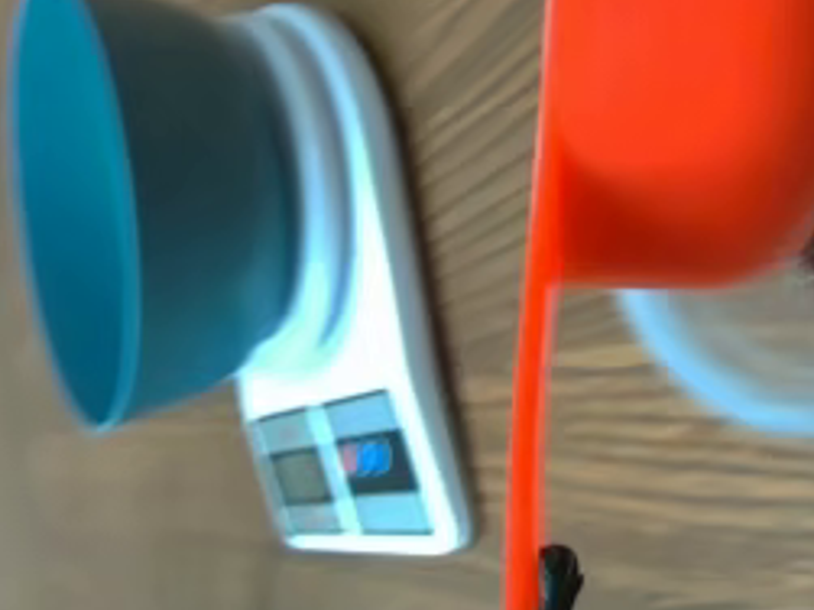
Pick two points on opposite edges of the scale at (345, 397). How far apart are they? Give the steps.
True size ≈ 21.0 cm
Opposite edges: (266, 7), (374, 551)
Size in the image = √((374 − 266)² + (551 − 7)²) = 555 px
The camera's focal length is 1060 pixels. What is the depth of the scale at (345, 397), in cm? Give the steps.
Distance = focal length × true size ÷ size in the image = 1060 × 21.0 ÷ 555 = 40.1 cm
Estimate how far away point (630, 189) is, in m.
0.10
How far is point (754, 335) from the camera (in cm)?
18.2
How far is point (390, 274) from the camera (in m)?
0.37
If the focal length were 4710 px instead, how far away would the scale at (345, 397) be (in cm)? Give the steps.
Distance = focal length × true size ÷ size in the image = 4710 × 21.0 ÷ 555 = 178.2 cm
